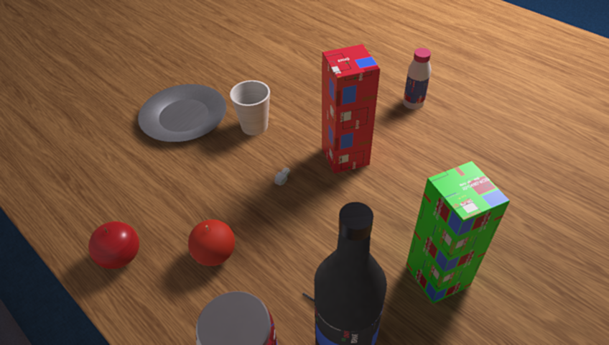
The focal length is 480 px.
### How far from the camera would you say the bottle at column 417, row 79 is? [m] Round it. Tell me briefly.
Somewhere near 0.91 m.

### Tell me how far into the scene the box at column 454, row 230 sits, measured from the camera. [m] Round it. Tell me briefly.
The depth is 0.56 m.

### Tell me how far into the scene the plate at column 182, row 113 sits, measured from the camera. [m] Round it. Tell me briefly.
Estimated at 0.97 m.

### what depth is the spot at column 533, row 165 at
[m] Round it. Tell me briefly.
0.85 m.

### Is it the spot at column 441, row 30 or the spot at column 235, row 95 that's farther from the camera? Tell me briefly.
The spot at column 441, row 30, I'd say.

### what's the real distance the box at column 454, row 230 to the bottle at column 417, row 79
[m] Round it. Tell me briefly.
Around 0.43 m, point to point.

